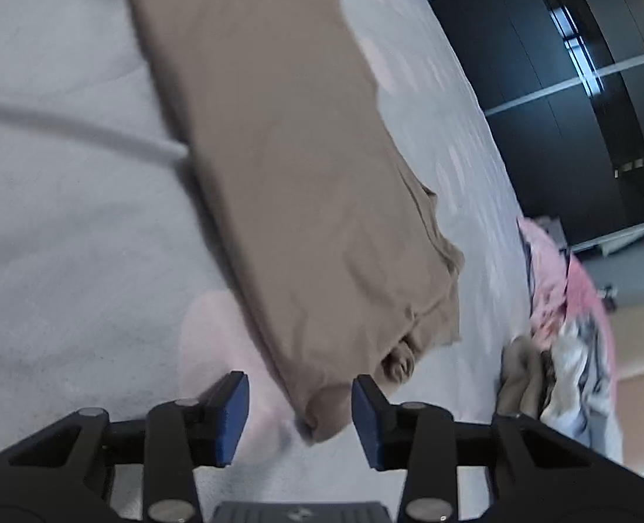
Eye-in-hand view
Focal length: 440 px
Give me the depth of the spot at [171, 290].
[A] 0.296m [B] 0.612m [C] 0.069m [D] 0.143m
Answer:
D
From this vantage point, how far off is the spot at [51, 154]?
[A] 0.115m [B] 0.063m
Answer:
A
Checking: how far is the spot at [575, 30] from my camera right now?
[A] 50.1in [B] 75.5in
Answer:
B
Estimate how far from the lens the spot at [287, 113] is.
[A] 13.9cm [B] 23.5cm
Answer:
B
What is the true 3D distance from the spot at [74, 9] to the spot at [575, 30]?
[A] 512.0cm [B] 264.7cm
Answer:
B
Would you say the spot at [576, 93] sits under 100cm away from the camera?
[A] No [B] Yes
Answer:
A
